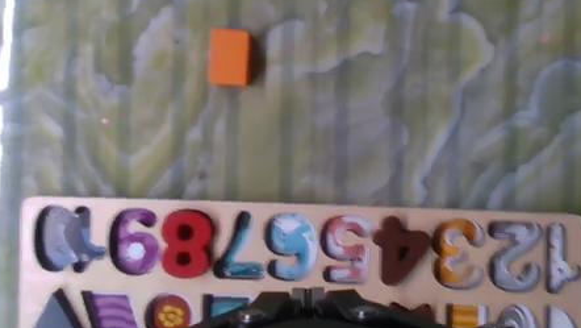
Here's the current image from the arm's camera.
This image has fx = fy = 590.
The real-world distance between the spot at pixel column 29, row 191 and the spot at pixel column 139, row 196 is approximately 82 mm.
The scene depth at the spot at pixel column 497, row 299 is 415 mm.
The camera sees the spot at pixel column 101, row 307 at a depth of 445 mm.
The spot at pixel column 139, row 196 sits 445 mm from the camera.
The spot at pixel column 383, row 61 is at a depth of 424 mm.
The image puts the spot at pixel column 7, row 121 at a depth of 452 mm.
